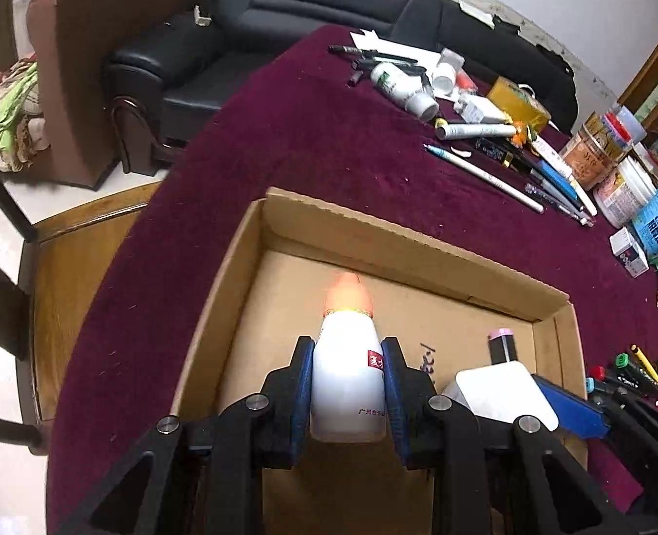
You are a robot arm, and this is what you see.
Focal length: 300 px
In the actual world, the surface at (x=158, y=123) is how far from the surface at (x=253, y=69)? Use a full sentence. Going straight from the surface at (x=158, y=123) to the surface at (x=253, y=69) covers 397 mm.
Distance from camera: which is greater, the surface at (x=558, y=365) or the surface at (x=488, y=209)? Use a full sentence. Between the surface at (x=558, y=365) and the surface at (x=488, y=209), the object deeper in the scene is the surface at (x=488, y=209).
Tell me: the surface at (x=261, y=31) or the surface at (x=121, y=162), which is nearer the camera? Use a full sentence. Of the surface at (x=261, y=31) and the surface at (x=121, y=162), the camera is closer to the surface at (x=261, y=31).
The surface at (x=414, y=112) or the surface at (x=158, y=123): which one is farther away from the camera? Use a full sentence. Given the surface at (x=414, y=112) and the surface at (x=158, y=123), the farther one from the lens is the surface at (x=158, y=123).
